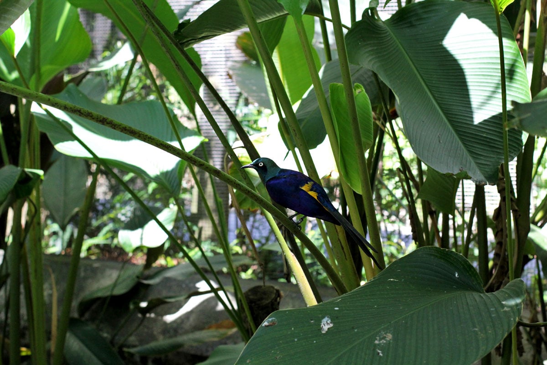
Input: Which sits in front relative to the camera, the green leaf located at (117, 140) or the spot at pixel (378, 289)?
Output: The spot at pixel (378, 289).
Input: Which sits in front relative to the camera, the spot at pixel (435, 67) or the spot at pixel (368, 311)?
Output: The spot at pixel (368, 311).
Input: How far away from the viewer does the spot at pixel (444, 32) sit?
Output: About 95.4 cm.
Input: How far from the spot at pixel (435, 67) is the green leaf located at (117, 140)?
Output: About 66.9 cm.
